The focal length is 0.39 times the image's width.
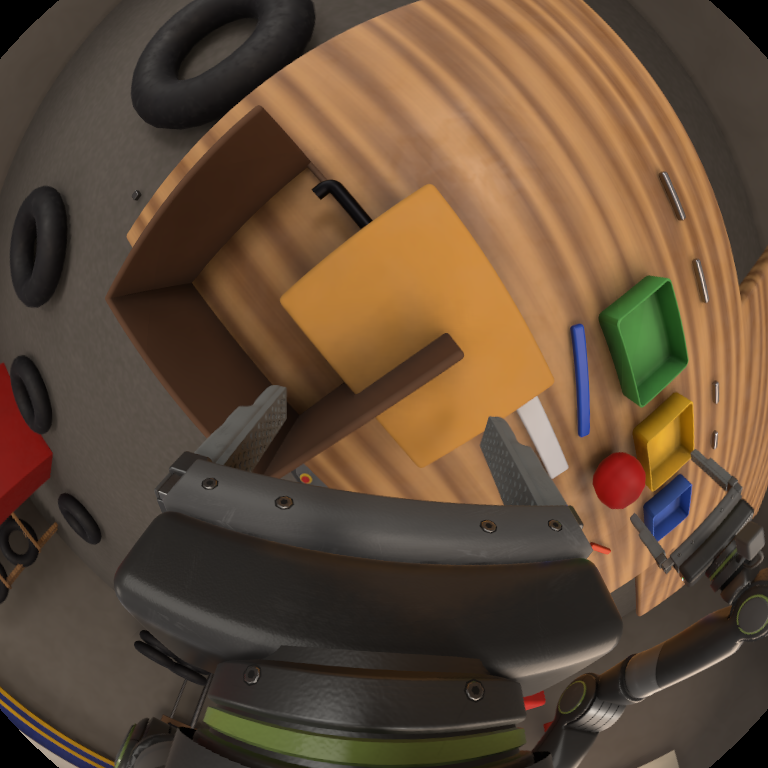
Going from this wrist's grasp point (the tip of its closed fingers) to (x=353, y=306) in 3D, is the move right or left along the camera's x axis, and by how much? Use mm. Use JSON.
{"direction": "left", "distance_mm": 23}

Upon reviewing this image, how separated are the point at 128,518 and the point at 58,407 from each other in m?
1.100

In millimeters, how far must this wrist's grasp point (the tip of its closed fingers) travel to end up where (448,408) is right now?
85

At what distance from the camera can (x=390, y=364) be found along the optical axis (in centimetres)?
22.1

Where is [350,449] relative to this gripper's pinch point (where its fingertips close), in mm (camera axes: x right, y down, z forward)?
(-39, 55, 170)

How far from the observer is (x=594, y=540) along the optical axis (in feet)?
1.299

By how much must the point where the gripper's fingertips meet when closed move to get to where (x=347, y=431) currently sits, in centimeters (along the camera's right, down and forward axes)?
(-2.4, 1.1, 2.3)

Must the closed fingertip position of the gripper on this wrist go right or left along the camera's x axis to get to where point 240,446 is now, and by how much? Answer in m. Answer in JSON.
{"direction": "left", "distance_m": 0.056}

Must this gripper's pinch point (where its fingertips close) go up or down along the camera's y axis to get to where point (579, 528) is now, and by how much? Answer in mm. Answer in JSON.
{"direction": "down", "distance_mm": 22}

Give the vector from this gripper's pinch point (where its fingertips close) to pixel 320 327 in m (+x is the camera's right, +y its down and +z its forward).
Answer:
(-0.047, -0.059, 0.050)

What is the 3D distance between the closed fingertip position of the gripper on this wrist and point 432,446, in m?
0.097

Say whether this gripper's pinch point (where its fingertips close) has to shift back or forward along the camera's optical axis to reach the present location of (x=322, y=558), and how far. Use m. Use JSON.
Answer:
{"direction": "back", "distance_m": 0.110}

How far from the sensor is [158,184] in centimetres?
89.9

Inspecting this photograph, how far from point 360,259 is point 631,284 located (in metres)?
0.299

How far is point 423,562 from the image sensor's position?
58 millimetres

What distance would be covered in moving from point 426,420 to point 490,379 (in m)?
0.060

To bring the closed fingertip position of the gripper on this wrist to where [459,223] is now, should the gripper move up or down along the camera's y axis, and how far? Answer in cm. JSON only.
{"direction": "up", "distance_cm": 12.8}

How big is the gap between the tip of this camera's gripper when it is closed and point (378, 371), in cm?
6.7

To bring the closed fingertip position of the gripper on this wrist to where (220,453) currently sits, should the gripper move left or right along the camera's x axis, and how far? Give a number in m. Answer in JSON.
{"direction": "left", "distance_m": 0.060}

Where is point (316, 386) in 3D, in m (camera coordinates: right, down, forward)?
(-0.069, 0.003, 0.306)
